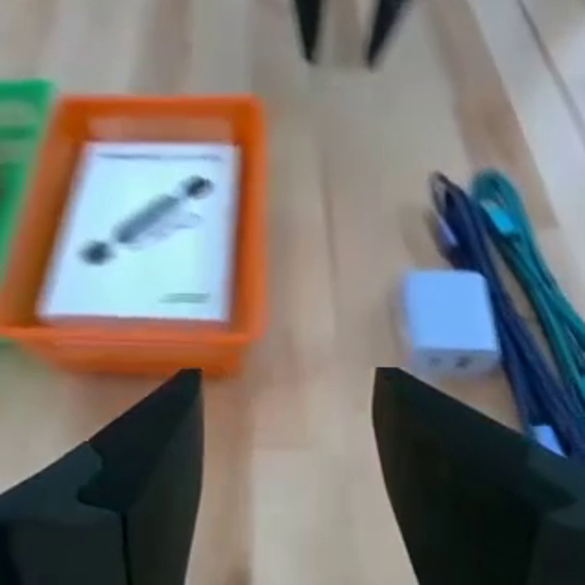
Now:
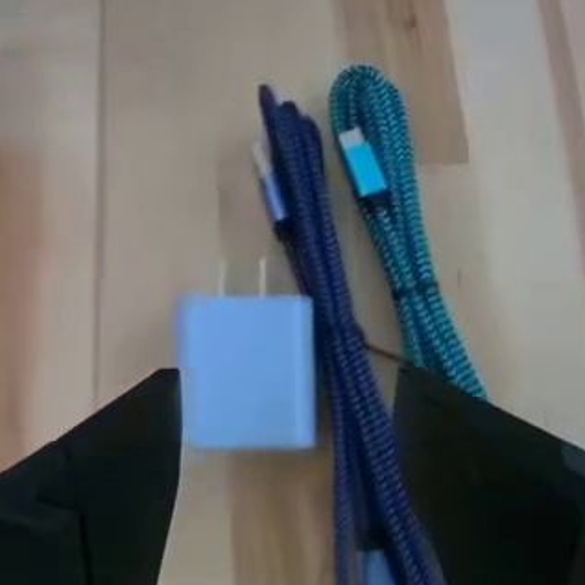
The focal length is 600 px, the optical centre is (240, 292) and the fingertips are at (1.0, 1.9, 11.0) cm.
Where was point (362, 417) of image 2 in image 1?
[524, 344]
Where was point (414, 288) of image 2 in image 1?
[543, 283]
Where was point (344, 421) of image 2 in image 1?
[512, 348]
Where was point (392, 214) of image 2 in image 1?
[521, 245]
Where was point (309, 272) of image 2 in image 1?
[480, 268]
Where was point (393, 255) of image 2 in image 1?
[526, 264]
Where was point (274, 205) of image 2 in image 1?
[448, 236]
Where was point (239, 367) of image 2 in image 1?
[447, 308]
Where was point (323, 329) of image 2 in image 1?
[494, 295]
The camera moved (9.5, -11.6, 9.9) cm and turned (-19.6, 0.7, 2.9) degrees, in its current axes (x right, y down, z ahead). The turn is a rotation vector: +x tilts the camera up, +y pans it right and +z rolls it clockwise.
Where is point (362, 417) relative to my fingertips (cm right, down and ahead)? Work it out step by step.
Match in image 1: (524, 344)
Lens distortion: small
Corrected for the turn = (524, 344) rotated by (19.6, -0.7, -2.9) degrees = (521, 121)
Parallax in y = 121 - 417 = -296 px
Pixels from centre = 121 - 292 = -171 px
Depth = (focal length · move down - pixels from centre · move ahead) / parallax = (600 · (-11.6) - (-171) · 9.9) / (-296) = (-6960 - (-1692.9)) / (-296) = -5267.1 / (-296) = 17.8 cm
Right of the camera = (x - centre x) · depth / focal length = (362 - 240) · 17.8 / 600 = 3.6 cm
Down from the camera = (y - centre y) · depth / focal length = (417 - 292) · 17.8 / 600 = 3.7 cm
From the fingertips = (right, down, depth) - fingertips = (3.6, 3.7, 17.8) - (1.0, 1.9, 11.0) = (2.6, 1.8, 6.8) cm
Would closing now pinch that exact spot? no
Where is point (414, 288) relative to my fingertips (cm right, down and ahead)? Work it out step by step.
Match in image 1: (543, 283)
Lens distortion: small
Corrected for the turn = (543, 283) rotated by (19.6, -0.7, -2.9) degrees = (549, 52)
Parallax in y = 52 - 288 = -236 px
Pixels from centre = 52 - 292 = -240 px
Depth = (focal length · move down - pixels from centre · move ahead) / parallax = (600 · (-11.6) - (-240) · 9.9) / (-236) = (-6960 - (-2376)) / (-236) = -4584 / (-236) = 19.4 cm
Right of the camera = (x - centre x) · depth / focal length = (414 - 240) · 19.4 / 600 = 5.6 cm
Down from the camera = (y - centre y) · depth / focal length = (288 - 292) · 19.4 / 600 = -0.1 cm
From the fingertips = (right, down, depth) - fingertips = (5.6, -0.1, 19.4) - (1.0, 1.9, 11.0) = (4.6, -2.0, 8.4) cm
Would closing now pinch that exact spot? no
